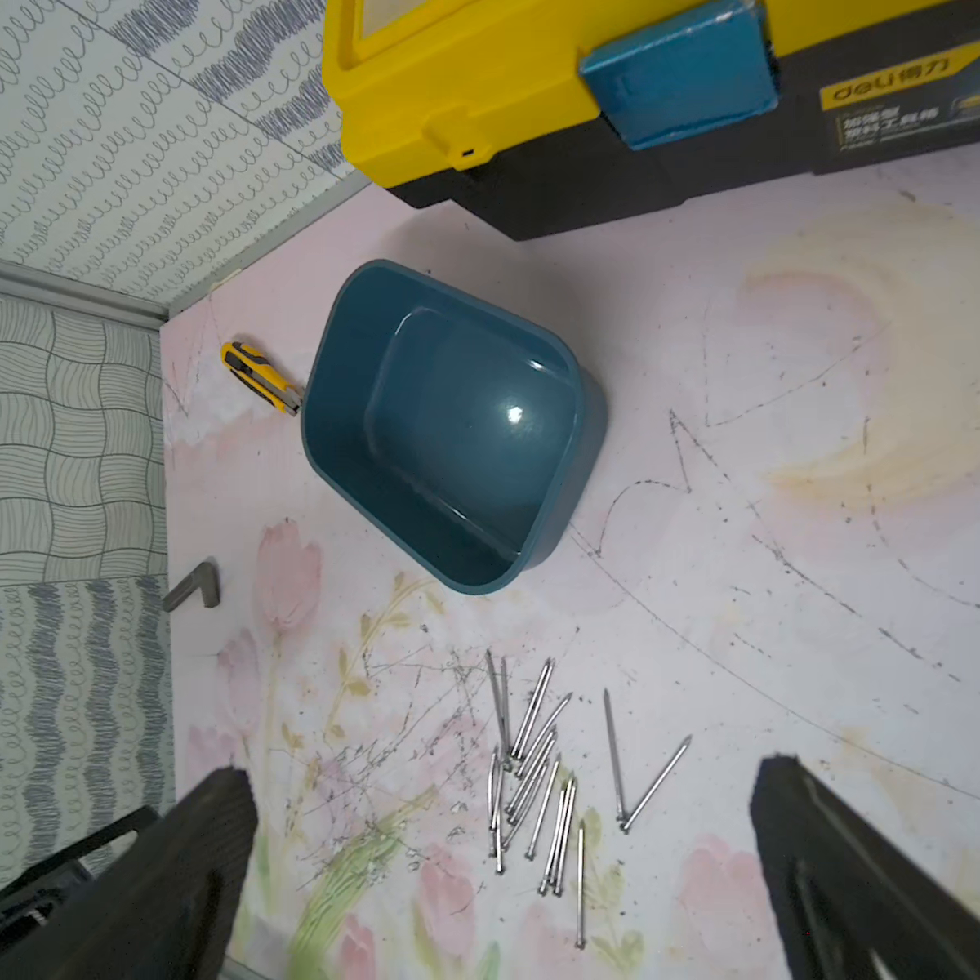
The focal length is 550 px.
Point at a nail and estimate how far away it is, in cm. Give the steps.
Location: (687, 737)
Endpoints: (623, 830), (689, 735)
Apparent size = sqrt((689 - 623)**2 + (830 - 735)**2) = 116 px
Real size ~ 7.4 cm
Depth = focal length * real size / apparent size = 550 * 7.4 / 116 = 35.1 cm
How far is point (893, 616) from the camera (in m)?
0.278
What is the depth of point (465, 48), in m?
0.224
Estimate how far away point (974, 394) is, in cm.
26.4
